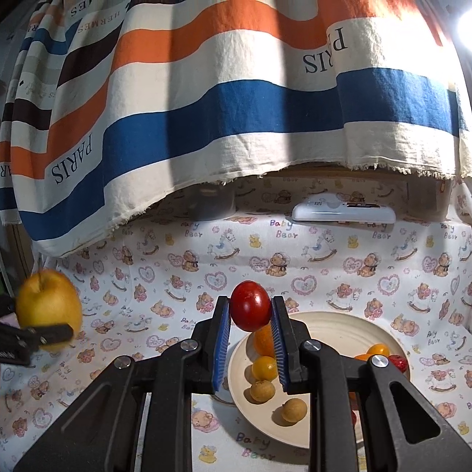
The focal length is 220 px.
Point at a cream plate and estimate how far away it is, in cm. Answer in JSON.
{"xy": [350, 335], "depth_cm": 25.4}
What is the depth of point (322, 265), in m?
0.30
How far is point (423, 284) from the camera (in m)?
0.26
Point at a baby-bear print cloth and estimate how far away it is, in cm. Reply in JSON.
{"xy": [414, 277], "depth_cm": 26.5}
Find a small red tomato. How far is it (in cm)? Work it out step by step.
Pixel: (249, 307)
Edges: (250, 280), (250, 331)
Apparent span = 331 - 280 = 51 px
Actual span ≈ 2.8 cm
Distance = focal length × actual span / apparent span = 220 × 2.8 / 51 = 12.1 cm
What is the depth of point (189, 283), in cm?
35.0
